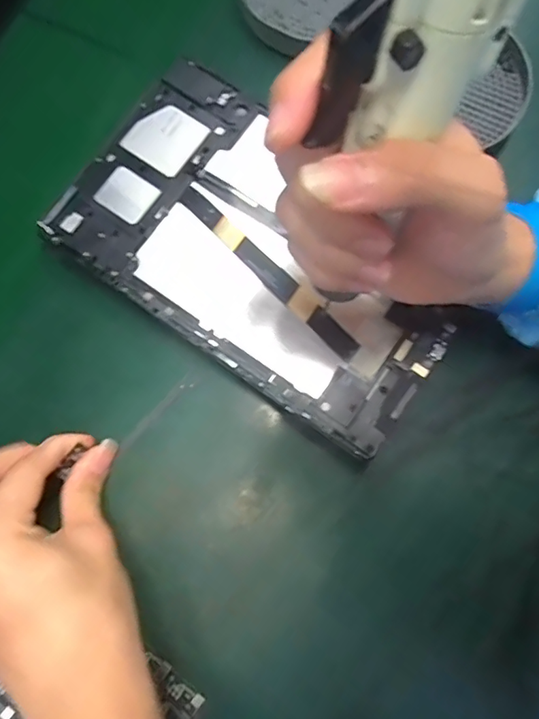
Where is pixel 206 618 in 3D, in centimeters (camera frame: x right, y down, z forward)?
(-3.7, 15.1, 30.5)

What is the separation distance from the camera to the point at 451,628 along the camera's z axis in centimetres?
31.7

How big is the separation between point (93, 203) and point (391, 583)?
11.78 inches

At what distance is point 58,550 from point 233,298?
0.526 ft

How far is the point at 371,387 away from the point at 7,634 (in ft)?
0.70

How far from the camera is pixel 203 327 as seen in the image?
1.004 feet

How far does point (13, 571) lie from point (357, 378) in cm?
19.6

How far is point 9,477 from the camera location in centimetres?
25.6

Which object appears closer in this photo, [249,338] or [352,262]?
[352,262]

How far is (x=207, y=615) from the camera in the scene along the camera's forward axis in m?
0.31

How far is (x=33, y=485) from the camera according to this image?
263mm

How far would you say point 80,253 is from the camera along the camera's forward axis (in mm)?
313

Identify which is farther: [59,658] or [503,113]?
[503,113]

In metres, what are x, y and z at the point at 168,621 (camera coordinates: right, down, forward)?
(-0.058, 0.151, 0.300)

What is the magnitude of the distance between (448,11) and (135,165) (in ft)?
0.76

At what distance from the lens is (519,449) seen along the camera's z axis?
318 millimetres

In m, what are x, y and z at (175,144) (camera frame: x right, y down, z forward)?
(-0.060, -0.136, 0.331)

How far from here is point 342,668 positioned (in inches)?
12.19

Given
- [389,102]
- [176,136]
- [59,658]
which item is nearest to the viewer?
[389,102]

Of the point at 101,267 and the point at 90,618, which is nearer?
the point at 90,618

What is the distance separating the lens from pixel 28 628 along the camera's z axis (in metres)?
0.23

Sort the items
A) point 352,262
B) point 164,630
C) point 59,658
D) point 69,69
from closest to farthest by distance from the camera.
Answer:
point 352,262
point 59,658
point 164,630
point 69,69

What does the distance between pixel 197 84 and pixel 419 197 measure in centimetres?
23.0
